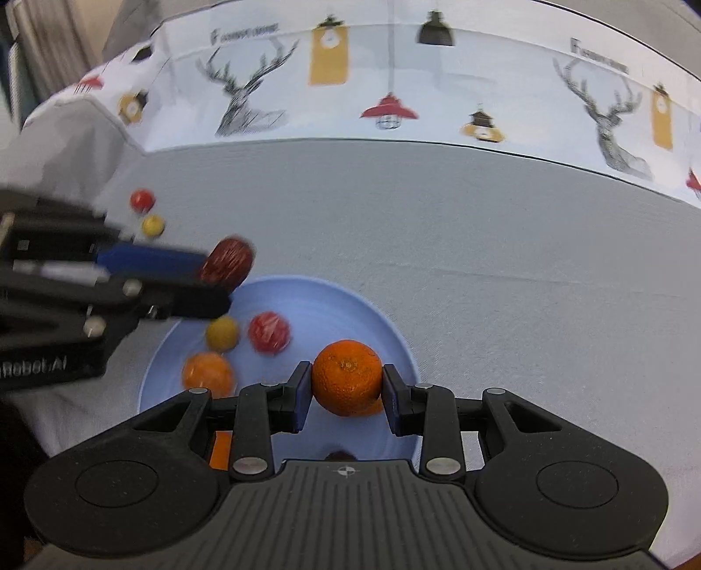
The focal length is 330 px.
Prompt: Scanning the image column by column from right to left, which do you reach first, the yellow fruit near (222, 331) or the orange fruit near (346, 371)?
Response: the orange fruit

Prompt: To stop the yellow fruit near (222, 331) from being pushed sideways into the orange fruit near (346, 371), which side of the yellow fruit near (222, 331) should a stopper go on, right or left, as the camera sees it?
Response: right

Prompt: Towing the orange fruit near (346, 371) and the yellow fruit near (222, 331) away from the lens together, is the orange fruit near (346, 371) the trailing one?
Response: yes

